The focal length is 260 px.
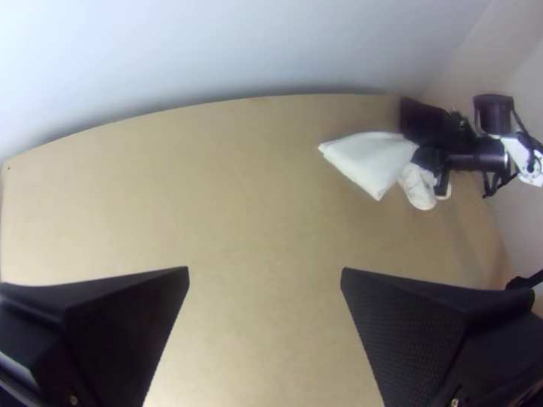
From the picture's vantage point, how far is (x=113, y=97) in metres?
0.48

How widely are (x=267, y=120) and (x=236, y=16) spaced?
24.2 cm

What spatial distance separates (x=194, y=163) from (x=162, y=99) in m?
0.25

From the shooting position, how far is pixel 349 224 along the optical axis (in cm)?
45.5

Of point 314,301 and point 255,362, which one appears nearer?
point 255,362

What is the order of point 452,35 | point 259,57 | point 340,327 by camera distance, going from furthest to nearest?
point 452,35, point 259,57, point 340,327

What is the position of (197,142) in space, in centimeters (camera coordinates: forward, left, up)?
(45.6, 13.6, 11.4)

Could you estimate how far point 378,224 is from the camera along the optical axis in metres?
0.47

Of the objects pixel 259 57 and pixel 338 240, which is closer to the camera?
pixel 338 240

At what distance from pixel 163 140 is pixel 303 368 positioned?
0.45 metres

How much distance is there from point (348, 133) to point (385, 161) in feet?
0.57

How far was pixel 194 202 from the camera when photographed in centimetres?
40.2

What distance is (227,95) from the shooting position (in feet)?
2.06

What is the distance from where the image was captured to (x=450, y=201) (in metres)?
0.57

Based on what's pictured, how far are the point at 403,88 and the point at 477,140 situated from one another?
73.0 cm

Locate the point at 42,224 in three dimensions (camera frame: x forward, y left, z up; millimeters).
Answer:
(311, 386, -33)

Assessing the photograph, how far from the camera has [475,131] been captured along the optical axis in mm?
310

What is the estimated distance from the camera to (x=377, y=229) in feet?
1.53

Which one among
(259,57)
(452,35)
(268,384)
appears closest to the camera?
(268,384)

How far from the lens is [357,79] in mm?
757

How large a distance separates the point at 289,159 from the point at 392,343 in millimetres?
439

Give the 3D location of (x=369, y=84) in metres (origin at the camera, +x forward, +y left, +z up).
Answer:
(0.797, -0.346, 0.419)

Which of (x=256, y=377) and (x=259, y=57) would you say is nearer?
(x=256, y=377)
